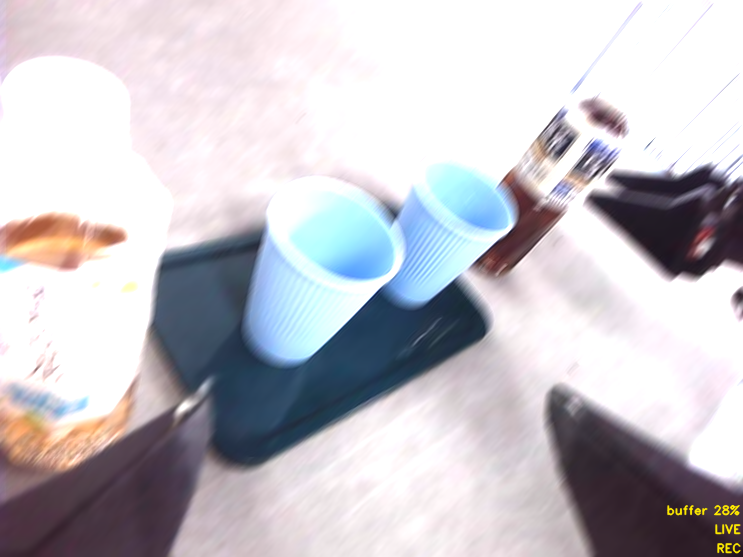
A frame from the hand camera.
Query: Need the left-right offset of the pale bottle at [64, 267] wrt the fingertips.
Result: Left 9.8 centimetres
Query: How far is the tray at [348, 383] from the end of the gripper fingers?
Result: Roughly 26.5 centimetres
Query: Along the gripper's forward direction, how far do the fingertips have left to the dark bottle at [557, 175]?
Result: Roughly 34.5 centimetres
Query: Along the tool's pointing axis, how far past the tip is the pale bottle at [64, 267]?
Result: Roughly 4.9 centimetres
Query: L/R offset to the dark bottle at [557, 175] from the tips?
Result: Right 14.9 centimetres
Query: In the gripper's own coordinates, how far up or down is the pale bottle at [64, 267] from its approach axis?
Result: Up 1.7 centimetres
